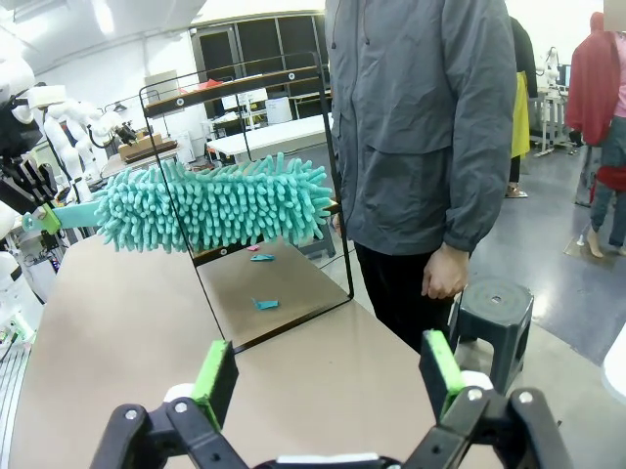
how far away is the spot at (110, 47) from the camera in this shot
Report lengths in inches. The camera is 175.4 inches from the spot at (110, 47).
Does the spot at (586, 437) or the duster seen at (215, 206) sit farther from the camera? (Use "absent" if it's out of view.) That's the spot at (586, 437).
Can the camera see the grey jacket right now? yep
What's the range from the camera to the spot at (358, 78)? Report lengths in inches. About 23.3 inches.
